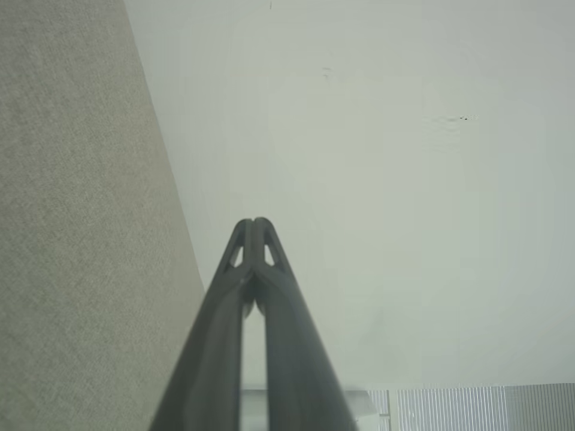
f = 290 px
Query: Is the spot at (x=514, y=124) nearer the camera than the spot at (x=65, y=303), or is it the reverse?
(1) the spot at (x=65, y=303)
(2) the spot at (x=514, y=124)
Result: 1
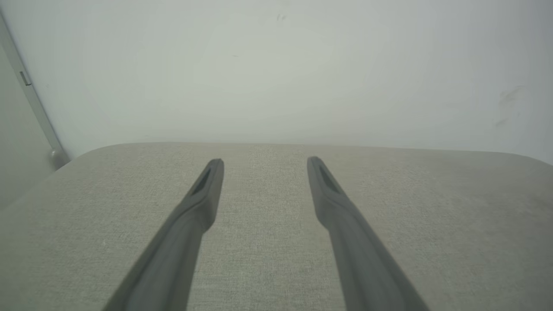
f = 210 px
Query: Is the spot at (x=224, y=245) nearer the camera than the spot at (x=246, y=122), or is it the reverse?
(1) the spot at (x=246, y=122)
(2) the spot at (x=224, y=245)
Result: 2
